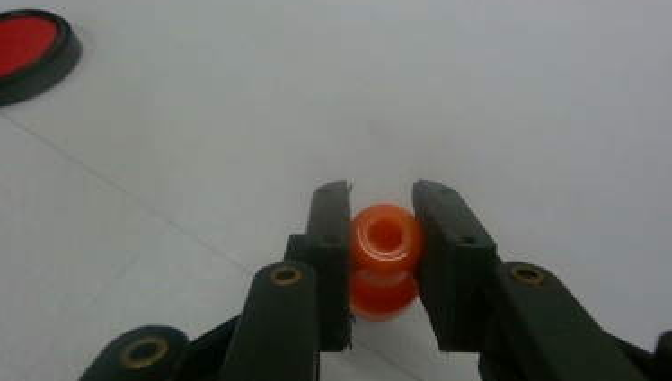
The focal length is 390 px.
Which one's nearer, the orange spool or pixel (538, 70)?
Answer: The orange spool
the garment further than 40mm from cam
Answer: I can't see the garment here.
